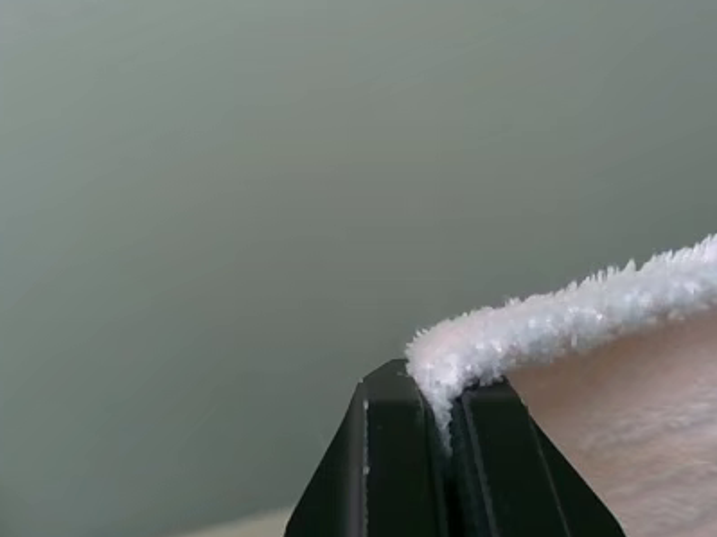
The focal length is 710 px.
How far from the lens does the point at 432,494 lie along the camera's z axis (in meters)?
0.066

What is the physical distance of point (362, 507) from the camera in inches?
2.59

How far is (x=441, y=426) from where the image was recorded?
0.079 metres

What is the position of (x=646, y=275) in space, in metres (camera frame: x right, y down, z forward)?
(0.037, 0.001, 0.090)

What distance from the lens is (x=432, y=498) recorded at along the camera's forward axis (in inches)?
2.60

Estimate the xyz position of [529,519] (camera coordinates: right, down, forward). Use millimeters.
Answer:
(16, 23, 64)

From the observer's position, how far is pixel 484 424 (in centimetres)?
7.4

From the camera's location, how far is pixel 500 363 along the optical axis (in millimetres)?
85

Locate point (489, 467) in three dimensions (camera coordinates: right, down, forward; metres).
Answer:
(0.013, 0.020, 0.069)

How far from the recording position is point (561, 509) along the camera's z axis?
0.066m

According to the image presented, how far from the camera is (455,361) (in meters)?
0.085

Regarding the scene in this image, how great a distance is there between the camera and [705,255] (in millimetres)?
92
